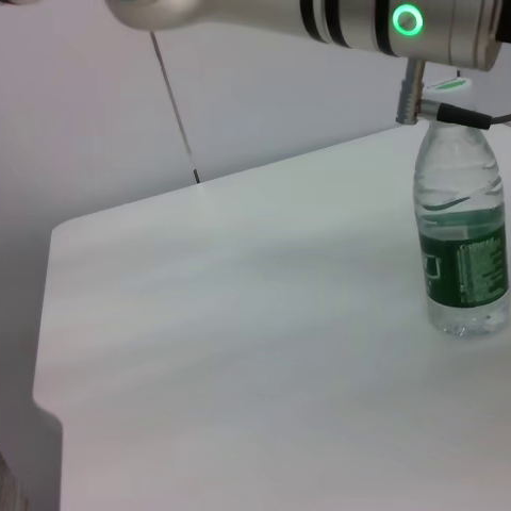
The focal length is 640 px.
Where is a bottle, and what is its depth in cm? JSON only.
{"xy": [458, 181], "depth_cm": 41.3}
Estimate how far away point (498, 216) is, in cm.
42.7
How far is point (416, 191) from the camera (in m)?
0.433
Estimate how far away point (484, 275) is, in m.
0.438
